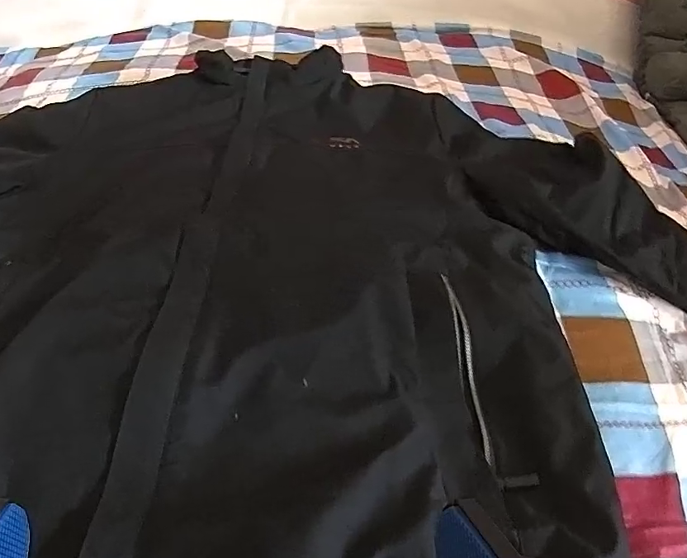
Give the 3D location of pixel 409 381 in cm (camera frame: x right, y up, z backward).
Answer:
(3.9, -5.9, -29.4)

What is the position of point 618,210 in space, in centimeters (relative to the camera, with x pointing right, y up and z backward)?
(27.4, 7.7, -45.0)

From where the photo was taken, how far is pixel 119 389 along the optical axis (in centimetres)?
25.2

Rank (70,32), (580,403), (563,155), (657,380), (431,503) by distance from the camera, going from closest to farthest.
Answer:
(431,503) < (580,403) < (657,380) < (563,155) < (70,32)

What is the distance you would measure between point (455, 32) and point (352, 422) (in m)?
0.883

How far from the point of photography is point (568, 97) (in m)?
0.778

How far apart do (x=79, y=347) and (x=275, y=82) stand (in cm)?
42.3

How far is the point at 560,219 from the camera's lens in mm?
427

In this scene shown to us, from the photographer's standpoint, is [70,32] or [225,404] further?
[70,32]

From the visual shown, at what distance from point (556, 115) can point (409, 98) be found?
318mm

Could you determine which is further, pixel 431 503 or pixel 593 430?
pixel 593 430

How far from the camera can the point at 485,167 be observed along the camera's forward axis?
1.558 ft

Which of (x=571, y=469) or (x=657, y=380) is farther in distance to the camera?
(x=657, y=380)

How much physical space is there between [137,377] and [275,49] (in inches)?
27.62

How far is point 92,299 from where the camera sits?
298mm

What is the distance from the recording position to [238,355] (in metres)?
0.277

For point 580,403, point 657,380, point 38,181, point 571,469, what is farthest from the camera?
point 38,181

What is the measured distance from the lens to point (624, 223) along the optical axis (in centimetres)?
44.5

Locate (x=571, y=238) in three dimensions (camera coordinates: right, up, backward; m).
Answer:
(0.206, 0.042, -0.426)

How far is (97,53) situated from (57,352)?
2.407ft

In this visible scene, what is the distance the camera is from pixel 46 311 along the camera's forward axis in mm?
285

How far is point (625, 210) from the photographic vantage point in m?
0.454

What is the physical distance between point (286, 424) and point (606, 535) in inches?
7.07
